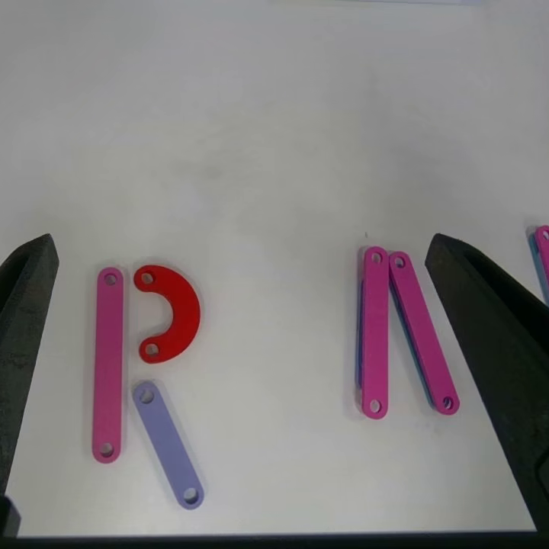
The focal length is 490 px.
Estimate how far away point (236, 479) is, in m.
0.334
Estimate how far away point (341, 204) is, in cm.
40.2
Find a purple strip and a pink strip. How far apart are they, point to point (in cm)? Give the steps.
Purple strip: at (173, 458), depth ~ 32.4 cm
Pink strip: at (441, 390), depth ~ 37.0 cm
Difference across the image ~ 20.3 cm
Depth difference = 37.0 - 32.4 = 4.6 cm
Straight-line distance = sqrt(difference across the image**2 + depth difference**2) = sqrt(20.3**2 + 4.6**2) = 20.8 cm
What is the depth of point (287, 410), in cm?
35.3
